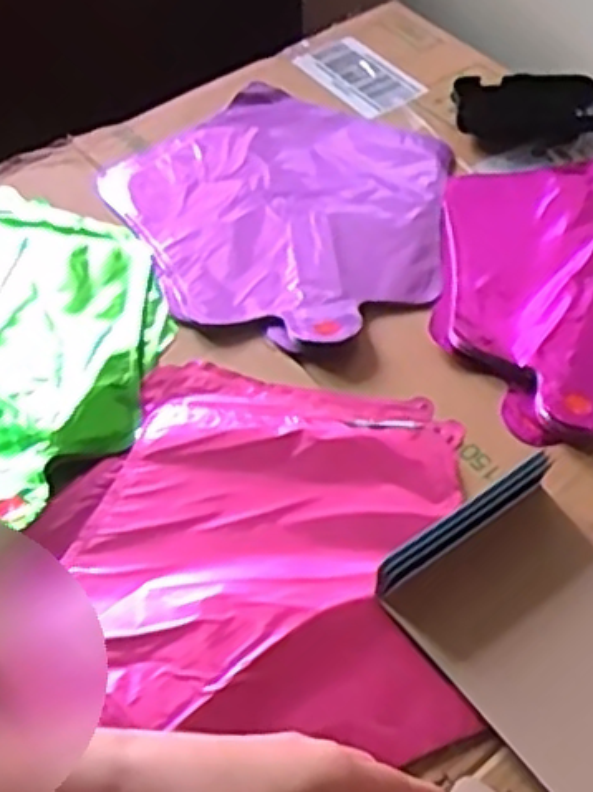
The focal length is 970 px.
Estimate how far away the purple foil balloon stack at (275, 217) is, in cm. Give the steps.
Opposite edges: (98, 179), (448, 177)
Real size ≈ 23.5 cm
Size in the image = sqrt((448 - 98)^2 + (179 - 177)^2) = 350 px
Depth = focal length * real size / size in the image = 970 * 23.5 / 350 = 65.1 cm
